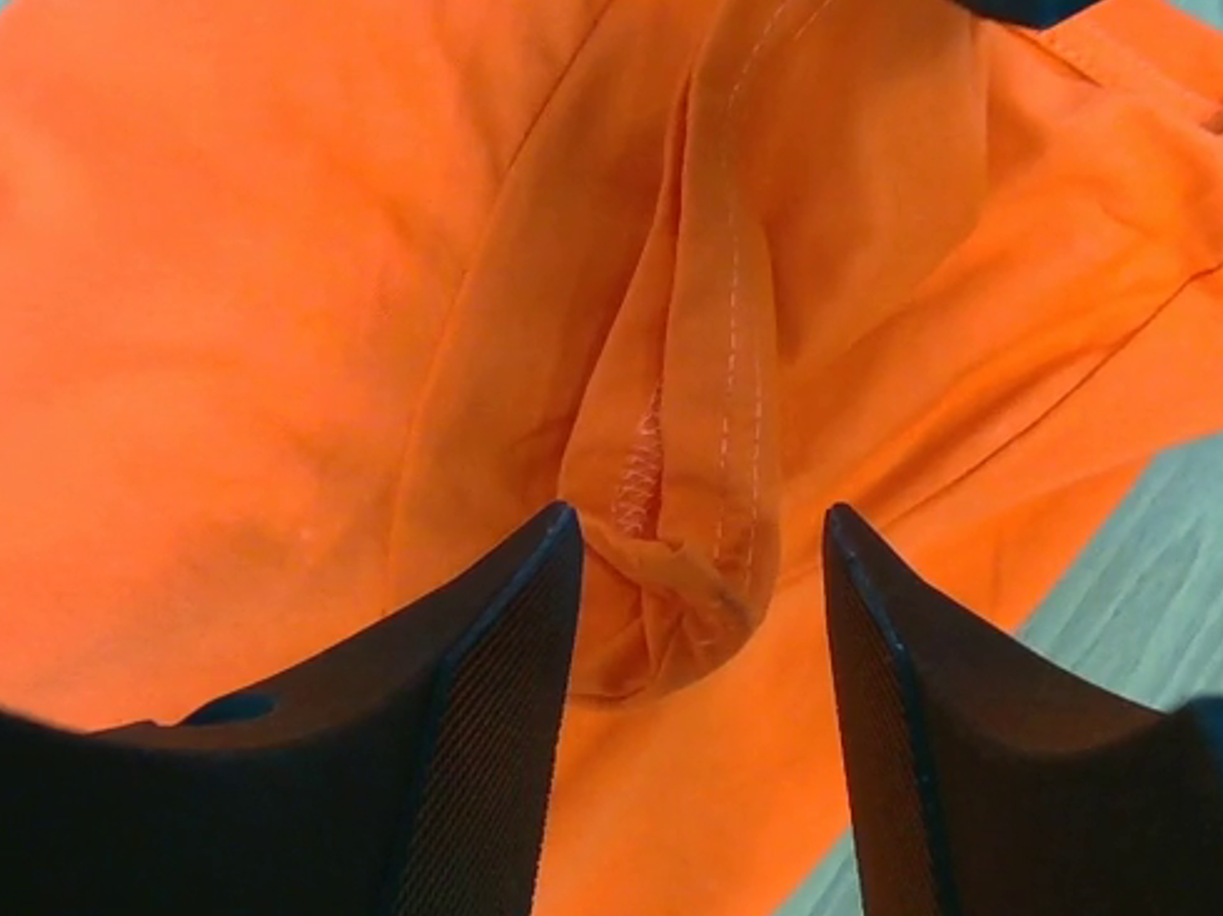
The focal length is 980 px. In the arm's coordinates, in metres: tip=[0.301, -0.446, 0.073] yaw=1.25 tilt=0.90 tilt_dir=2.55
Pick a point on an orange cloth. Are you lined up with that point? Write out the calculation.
Orange cloth: pixel (440, 170)
Spot straight below the gripper: (663, 508)
Gap right in the image ~ -0.036 m
Gap up in the image ~ 0.060 m
Image right, in the arm's axes = (cos(yaw), sin(yaw)) = (cos(1.25), sin(1.25)) = (0.315, 0.949)
Image up, in the arm's axes = (-sin(yaw), cos(yaw)) = (-0.949, 0.315)
Move = gap right * image right + gap up * image up = -0.036 * (0.315, 0.949) + 0.060 * (-0.949, 0.315) = (-0.068, -0.015) m
Target = tip + move = (0.301, -0.446) + (-0.068, -0.015) = (0.233, -0.461) m
Length of the move = sqrt((-0.068)**2 + (-0.015)**2) = 0.070 m
Lined up (within 0.02 m)? 0.070 >= 0.02, so no
